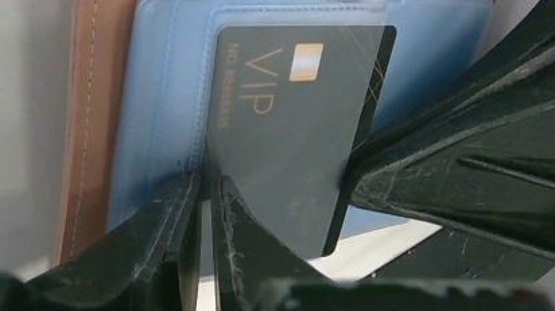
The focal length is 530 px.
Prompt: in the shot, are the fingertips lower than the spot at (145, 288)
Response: No.

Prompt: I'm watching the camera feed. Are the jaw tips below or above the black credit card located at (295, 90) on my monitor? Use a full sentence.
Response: In the shot, the jaw tips are below the black credit card located at (295, 90).

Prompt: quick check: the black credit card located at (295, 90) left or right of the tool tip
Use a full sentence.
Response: To center on the black credit card, the arm must translate right.

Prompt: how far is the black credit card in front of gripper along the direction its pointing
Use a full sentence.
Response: The approach-axis offset between the TCP and the black credit card is 0.021 m.

